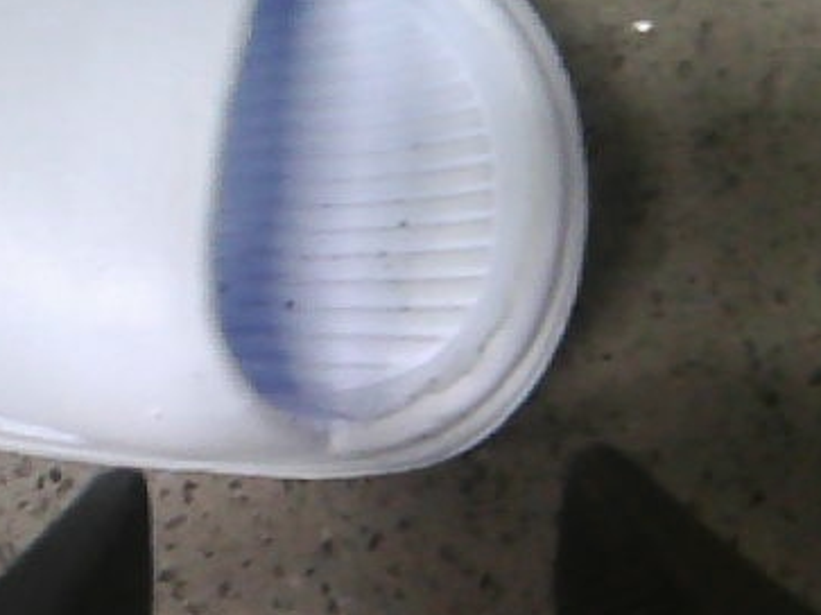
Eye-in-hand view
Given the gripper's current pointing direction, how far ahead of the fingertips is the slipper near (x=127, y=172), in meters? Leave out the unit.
0.048

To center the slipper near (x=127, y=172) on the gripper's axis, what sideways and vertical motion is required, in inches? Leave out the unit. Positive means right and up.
-1.3, 1.0

